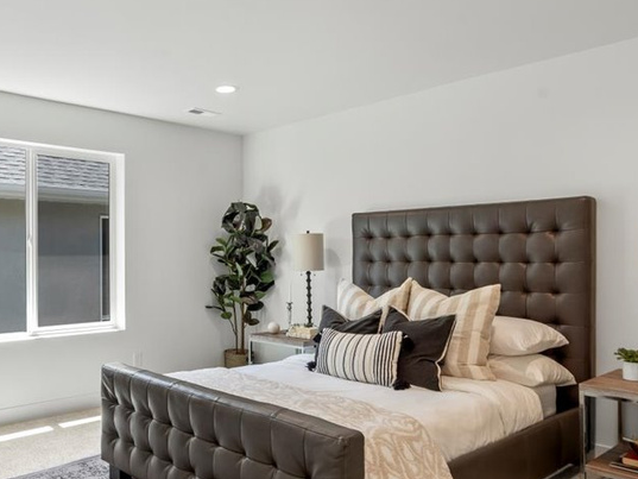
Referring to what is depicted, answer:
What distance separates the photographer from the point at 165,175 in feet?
16.9

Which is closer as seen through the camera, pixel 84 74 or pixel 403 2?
pixel 403 2

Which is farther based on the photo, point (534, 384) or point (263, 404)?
point (534, 384)

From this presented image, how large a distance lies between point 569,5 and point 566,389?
2.18 m

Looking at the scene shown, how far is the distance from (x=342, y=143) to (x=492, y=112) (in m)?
1.27

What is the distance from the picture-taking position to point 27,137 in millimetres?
4168

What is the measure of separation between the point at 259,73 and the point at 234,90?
44 cm

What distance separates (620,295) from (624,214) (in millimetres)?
473

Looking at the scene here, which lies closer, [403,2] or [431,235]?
[403,2]

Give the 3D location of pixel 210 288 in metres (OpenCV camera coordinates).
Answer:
(-1.08, 0.48, 5.53)

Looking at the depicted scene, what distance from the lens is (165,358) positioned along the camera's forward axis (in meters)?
5.14

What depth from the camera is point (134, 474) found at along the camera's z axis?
291 cm

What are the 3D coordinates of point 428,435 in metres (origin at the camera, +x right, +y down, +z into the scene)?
(0.43, 0.82, 2.54)

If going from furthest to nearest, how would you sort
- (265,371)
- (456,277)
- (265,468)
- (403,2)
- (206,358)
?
1. (206,358)
2. (456,277)
3. (265,371)
4. (403,2)
5. (265,468)

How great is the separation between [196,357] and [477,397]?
3064 millimetres

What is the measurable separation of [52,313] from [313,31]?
3.07 m

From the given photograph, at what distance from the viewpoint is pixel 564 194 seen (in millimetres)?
3943

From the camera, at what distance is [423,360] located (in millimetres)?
3272

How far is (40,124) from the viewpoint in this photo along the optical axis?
4.24 m

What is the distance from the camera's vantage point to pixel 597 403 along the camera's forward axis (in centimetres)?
390

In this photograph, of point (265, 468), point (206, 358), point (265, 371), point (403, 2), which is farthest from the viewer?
point (206, 358)

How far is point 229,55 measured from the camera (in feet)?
11.5

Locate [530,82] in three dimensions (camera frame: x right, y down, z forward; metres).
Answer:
(1.32, -1.01, 4.08)
